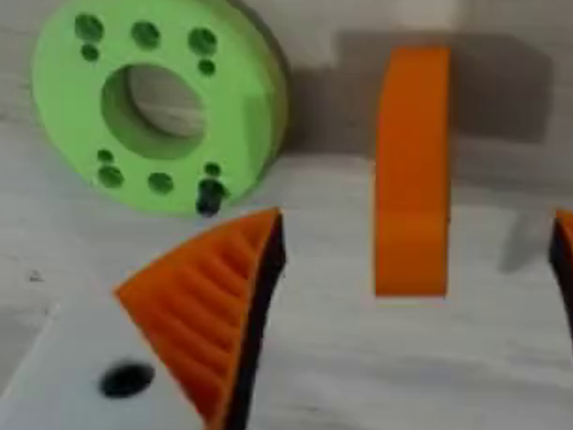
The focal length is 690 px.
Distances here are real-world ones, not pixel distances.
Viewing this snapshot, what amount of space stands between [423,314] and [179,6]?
0.532 ft

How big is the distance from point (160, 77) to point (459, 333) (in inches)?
6.47

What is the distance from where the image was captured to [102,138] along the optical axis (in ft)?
0.855

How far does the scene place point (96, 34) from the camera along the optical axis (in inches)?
9.60

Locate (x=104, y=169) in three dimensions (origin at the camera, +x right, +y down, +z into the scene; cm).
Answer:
(-6.7, -1.7, 27.1)

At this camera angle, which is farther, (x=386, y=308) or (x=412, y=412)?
(x=412, y=412)

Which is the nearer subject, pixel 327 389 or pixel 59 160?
pixel 59 160

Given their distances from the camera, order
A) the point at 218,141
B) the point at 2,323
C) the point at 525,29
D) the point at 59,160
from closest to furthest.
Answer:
the point at 525,29, the point at 218,141, the point at 59,160, the point at 2,323

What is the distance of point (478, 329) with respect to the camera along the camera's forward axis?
297 millimetres

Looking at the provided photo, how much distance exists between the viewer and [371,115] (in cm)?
25.2

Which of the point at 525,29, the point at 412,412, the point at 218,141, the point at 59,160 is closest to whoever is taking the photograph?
the point at 525,29

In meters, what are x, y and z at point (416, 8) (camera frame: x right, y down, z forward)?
(0.044, -0.070, 0.226)

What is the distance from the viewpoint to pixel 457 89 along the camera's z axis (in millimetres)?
238

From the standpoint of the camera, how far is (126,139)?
0.864 ft

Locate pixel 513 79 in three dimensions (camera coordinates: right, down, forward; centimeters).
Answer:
(7.9, -4.8, 23.1)

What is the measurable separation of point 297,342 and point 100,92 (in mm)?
144

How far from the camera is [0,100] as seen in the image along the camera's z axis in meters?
0.286

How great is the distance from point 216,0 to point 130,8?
27 mm

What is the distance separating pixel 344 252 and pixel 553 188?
0.294 feet

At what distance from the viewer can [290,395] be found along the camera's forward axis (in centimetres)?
34.5

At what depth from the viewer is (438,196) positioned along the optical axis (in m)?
0.181

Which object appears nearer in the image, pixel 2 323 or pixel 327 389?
pixel 327 389
